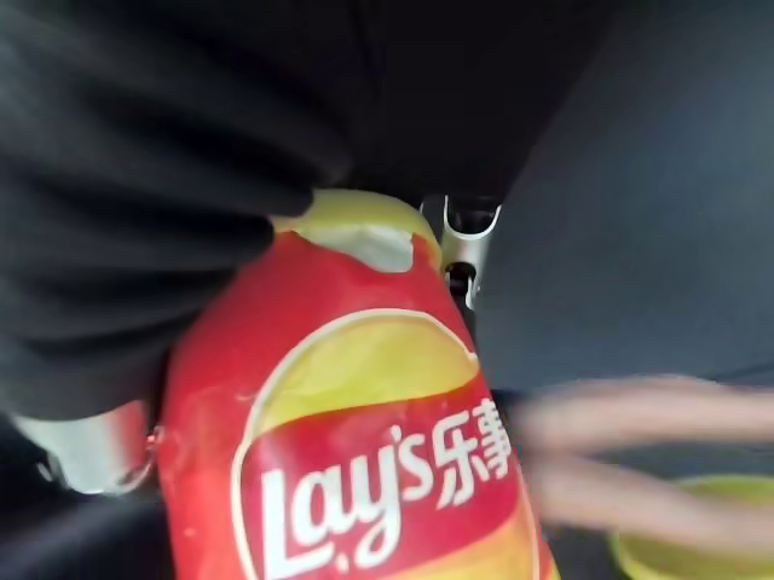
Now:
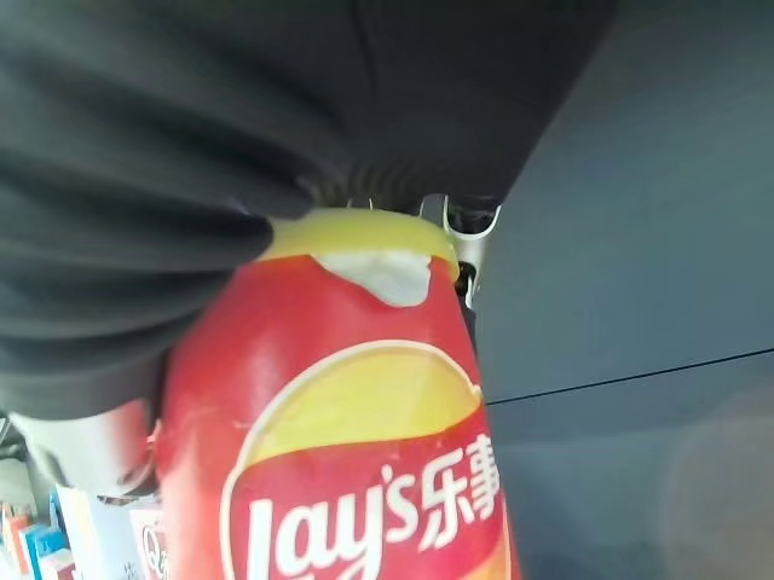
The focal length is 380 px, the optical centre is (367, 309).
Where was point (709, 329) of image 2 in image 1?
[575, 360]
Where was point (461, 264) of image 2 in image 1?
on the gripper
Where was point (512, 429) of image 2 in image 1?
hidden
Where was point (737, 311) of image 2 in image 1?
[591, 347]
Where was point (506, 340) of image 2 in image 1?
hidden
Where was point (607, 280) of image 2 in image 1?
[505, 319]
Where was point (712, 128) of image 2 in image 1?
[562, 204]
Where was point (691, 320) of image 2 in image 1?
[562, 353]
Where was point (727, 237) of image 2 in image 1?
[579, 289]
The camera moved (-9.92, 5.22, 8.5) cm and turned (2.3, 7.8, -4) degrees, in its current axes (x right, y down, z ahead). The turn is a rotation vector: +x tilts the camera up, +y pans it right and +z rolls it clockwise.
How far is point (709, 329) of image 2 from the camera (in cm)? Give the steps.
Match in image 1: (575, 360)
Lens distortion: small
With the camera's turn undone = (575, 360) rotated by (-2.3, -7.8, 4) degrees = (509, 384)
Shift in x = 509 - 709 = -200 px
Pixels from centre = 509 - 367 = 142 px
Depth = (focal length * move right - pixels from centre * move ahead) / shift = (380 * (-9.92) - 142 * 8.5) / (-200) = (-3769.6 - 1207) / (-200) = -4976.6 / (-200) = 24.9 cm
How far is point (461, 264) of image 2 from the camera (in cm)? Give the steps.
Match in image 1: it moves with the camera, so can't triangulate
Estimated depth ~ 11.5 cm
